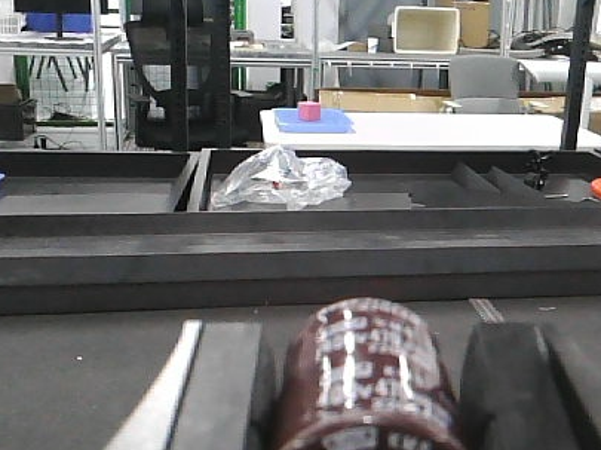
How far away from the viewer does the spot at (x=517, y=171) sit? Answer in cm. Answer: Around 172.2 cm.
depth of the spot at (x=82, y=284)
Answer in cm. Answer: That's 90.8 cm.
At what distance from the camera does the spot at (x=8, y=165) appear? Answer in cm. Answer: I'd say 172.3 cm.
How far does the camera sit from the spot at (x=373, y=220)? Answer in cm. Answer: Looks like 115.7 cm.
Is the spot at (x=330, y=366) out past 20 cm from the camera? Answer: No
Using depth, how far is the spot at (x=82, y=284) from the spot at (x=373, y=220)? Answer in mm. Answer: My estimate is 453 mm.
